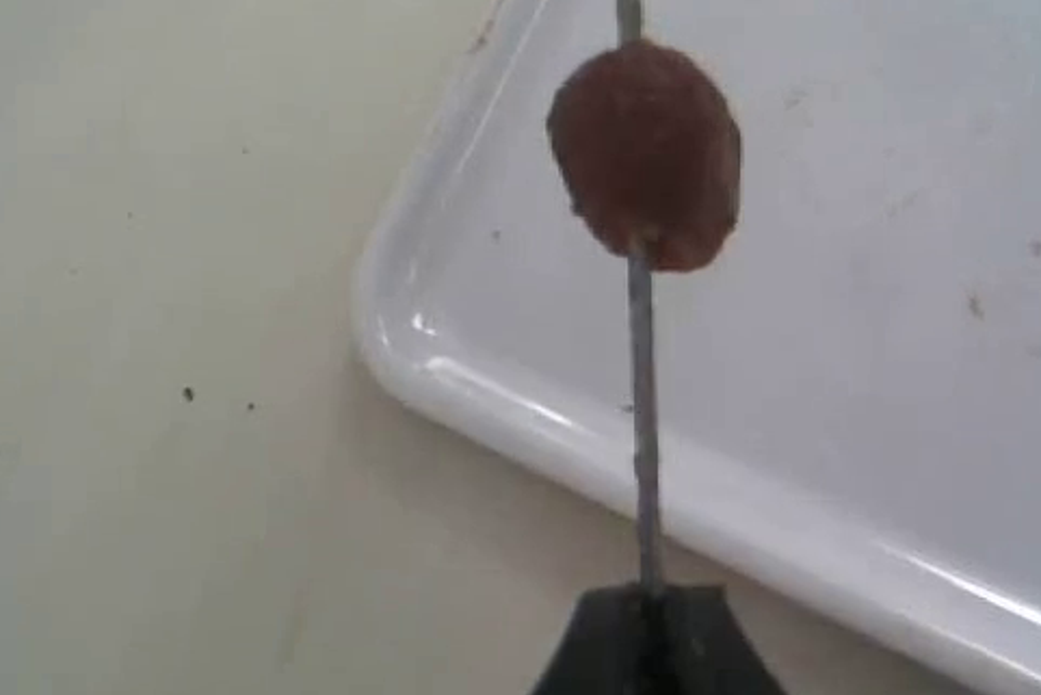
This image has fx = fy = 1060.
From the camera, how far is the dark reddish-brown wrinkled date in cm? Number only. 10.8
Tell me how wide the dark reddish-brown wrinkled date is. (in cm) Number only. 1.8
